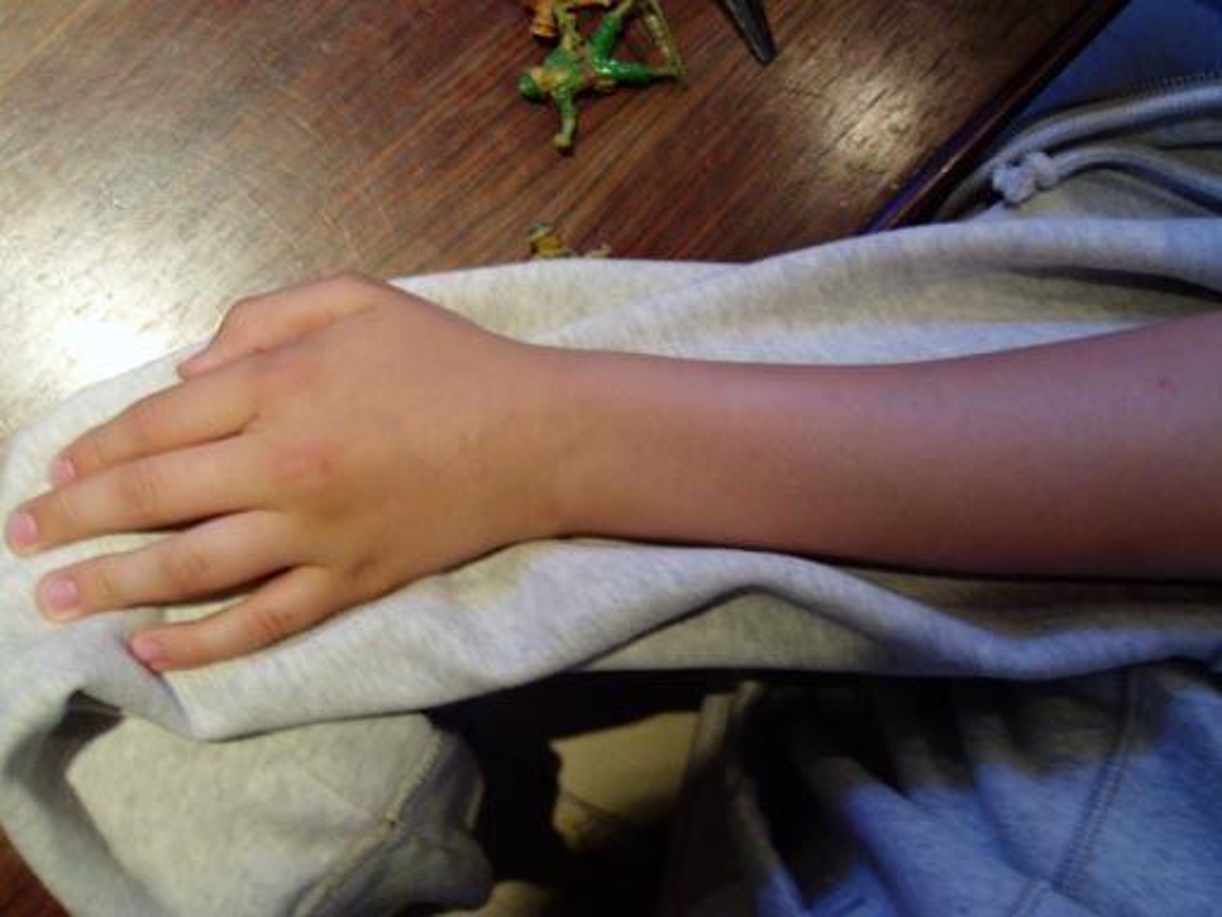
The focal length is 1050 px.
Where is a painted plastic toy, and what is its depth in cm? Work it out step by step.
Location: (554, 244)
Endpoints: (526, 237), (609, 256)
Size in pixels = √((609 - 526)² + (256 - 237)²) = 85 px
True size ≈ 2.7 cm
Depth = focal length · true size / size in pixels = 1050 · 2.7 / 85 = 33.4 cm
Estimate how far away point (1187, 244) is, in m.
0.269
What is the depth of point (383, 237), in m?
0.334
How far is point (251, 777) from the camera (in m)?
0.257
